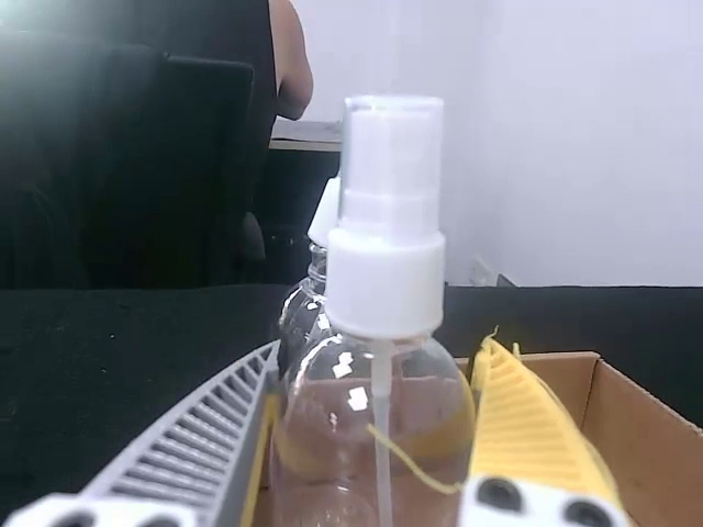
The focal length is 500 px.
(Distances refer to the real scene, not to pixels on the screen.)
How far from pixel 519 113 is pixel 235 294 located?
103.3cm

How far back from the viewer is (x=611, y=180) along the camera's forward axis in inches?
37.22

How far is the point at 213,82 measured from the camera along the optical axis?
0.545 metres

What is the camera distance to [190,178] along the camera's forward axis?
22.97 inches

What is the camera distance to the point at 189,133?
0.559m

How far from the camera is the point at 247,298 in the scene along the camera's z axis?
0.395m

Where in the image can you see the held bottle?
(374, 417)

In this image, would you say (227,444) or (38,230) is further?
(38,230)

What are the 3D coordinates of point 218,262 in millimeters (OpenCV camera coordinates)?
(-160, 8, 665)

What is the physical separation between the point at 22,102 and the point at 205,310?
30.8 cm

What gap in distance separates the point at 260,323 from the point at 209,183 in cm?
29.6

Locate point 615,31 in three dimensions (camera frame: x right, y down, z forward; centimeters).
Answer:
(51.6, -41.9, 92.5)

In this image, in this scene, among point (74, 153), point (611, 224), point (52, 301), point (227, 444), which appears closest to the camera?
point (227, 444)

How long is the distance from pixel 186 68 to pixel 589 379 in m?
0.480

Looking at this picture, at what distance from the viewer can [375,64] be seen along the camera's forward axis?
5.064 ft

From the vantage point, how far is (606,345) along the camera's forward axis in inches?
14.78

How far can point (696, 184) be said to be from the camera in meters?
0.789

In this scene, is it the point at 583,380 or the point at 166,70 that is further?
the point at 166,70
